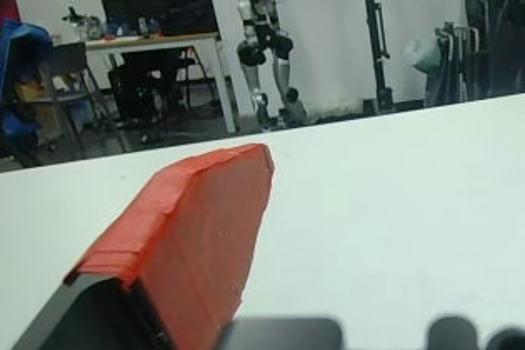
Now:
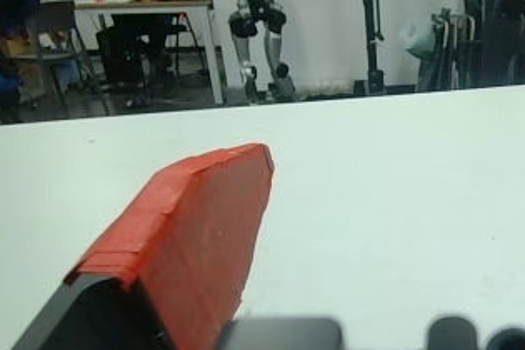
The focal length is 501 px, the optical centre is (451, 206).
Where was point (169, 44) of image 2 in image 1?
[179, 77]
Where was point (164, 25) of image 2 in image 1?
[173, 60]
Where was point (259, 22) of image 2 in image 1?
[266, 49]
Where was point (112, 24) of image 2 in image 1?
[122, 62]
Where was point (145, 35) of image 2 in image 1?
[156, 71]
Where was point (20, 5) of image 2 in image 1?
[34, 50]
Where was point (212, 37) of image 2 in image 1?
[221, 68]
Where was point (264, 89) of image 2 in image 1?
[275, 114]
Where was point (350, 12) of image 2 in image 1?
[355, 33]
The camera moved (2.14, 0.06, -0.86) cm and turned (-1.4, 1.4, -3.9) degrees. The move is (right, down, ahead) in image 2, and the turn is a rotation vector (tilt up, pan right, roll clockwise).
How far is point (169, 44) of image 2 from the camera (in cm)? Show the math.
Same point in image 1: (179, 77)
Lens distortion: small
With the camera's turn undone = (179, 77) rotated by (1.4, -1.4, 3.9) degrees = (171, 43)
Parallax in x = 171 - 169 = 2 px, too small to triangulate
Estimated depth ≈ 310.4 cm
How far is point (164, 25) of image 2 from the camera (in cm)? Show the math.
Same point in image 1: (173, 60)
Lens distortion: small
With the camera's turn undone = (173, 60) rotated by (1.4, -1.4, 3.9) degrees = (166, 25)
Parallax in x = 166 - 164 = 2 px, too small to triangulate
Estimated depth ≈ 297.8 cm
